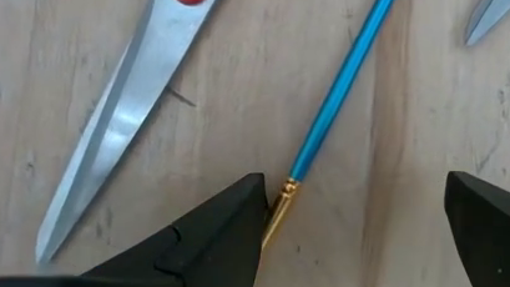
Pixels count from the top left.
Quick sanity check: is the blue brush closer than 50 mm to the end effector tips? Return a boolean.

true

